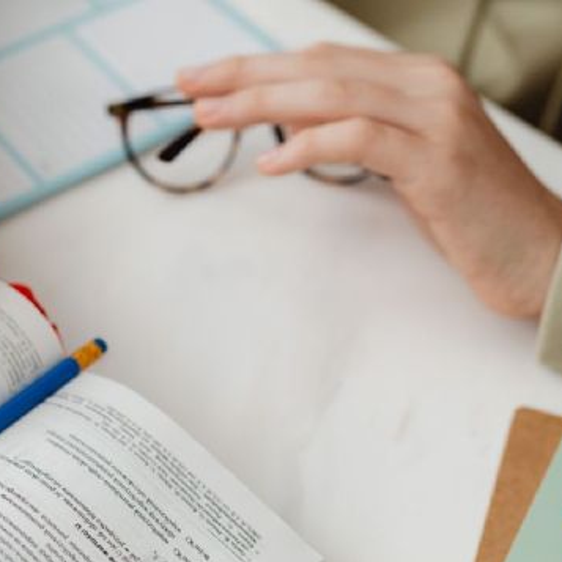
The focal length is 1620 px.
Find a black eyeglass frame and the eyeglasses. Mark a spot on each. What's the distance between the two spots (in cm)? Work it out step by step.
Black eyeglass frame: pixel (188, 137), depth ≈ 78.6 cm
Eyeglasses: pixel (192, 145), depth ≈ 79.5 cm
Gap across the image ≈ 0.4 cm
Depth gap = 79.5 − 78.6 = 0.9 cm
Total distance = √(gap across the image² + depth gap²) = √(0.4² + 0.9²) = 1.0 cm
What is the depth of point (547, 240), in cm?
72.6
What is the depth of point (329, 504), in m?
0.665
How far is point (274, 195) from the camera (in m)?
0.777
